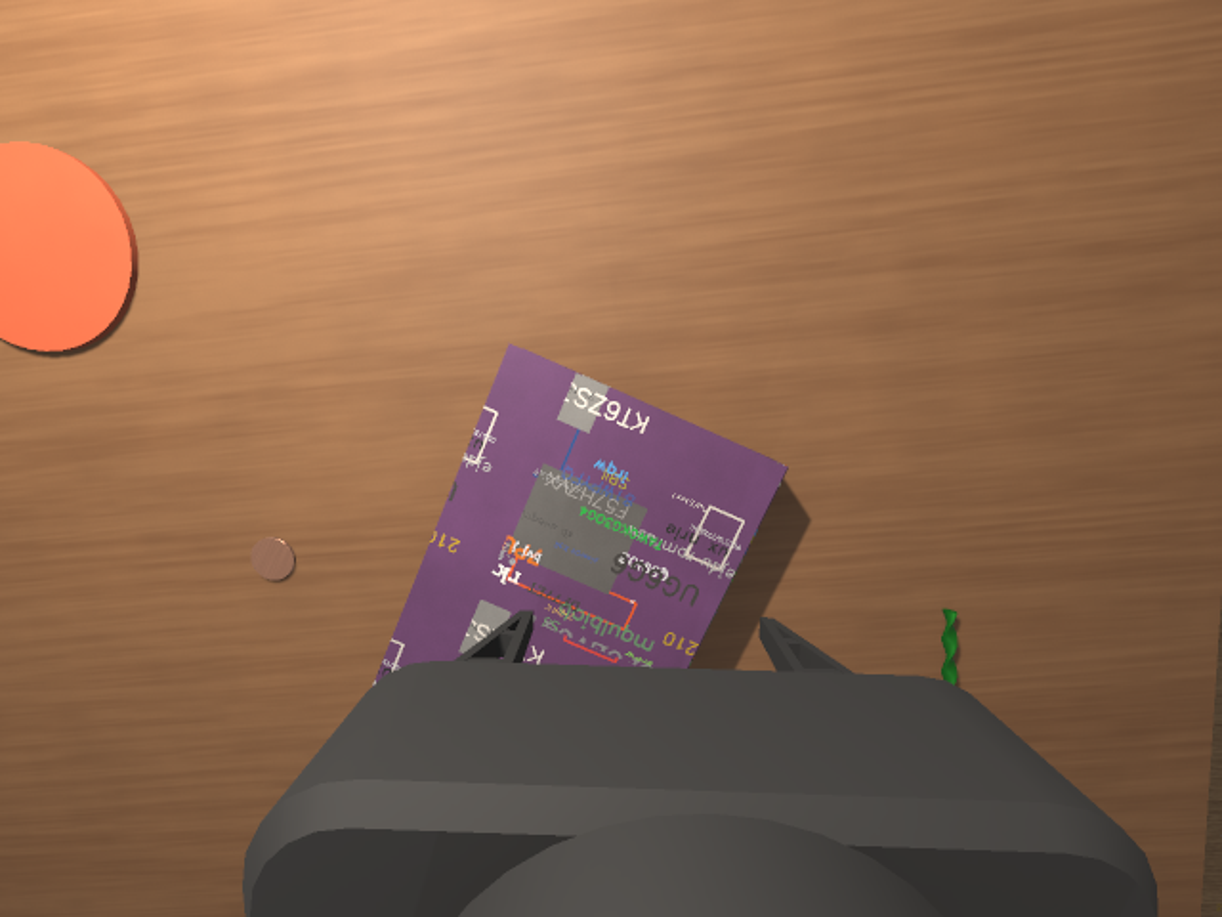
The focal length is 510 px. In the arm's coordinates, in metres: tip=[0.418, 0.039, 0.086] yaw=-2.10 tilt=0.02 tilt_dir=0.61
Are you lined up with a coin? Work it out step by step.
Coin: pixel (273, 558)
Where the gripper would land: (639, 531)
Gap right in the picture ≈ -0.205 m
Gap up in the picture ≈ -0.032 m
Picture right, in the arm's axes = (cos(yaw), sin(yaw)) = (cos(-2.10), sin(-2.10)) = (-0.505, -0.863)
Picture up, in the arm's axes = (-sin(yaw), cos(yaw)) = (0.863, -0.505)
Move = gap right × picture right + gap up × picture up = -0.205 × (-0.505, -0.863) + (-0.032) × (0.863, -0.505) = (0.076, 0.193) m
Goal = tip + move = (0.418, 0.039) + (0.076, 0.193) = (0.494, 0.232) m
Length of the move = √(0.076² + 0.193²) = 0.207 m
Lined up (within 0.02 m)? 0.207 ≥ 0.02, so no
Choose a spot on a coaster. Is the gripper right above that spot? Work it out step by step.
Coaster: pixel (62, 251)
Where the gripper would land: (639, 531)
Gap right in the picture ≈ -0.305 m
Gap up in the picture ≈ 0.133 m
Picture right, in the arm's axes = (cos(yaw), sin(yaw)) = (cos(-2.10), sin(-2.10)) = (-0.505, -0.863)
Picture up, in the arm's axes = (-sin(yaw), cos(yaw)) = (0.863, -0.505)
Move = gap right × picture right + gap up × picture up = -0.305 × (-0.505, -0.863) + 0.133 × (0.863, -0.505) = (0.269, 0.196) m
Goal = tip + move = (0.418, 0.039) + (0.269, 0.196) = (0.687, 0.235) m
Length of the move = √(0.269² + 0.196²) = 0.333 m
Lined up (within 0.02 m)? 0.333 ≥ 0.02, so no
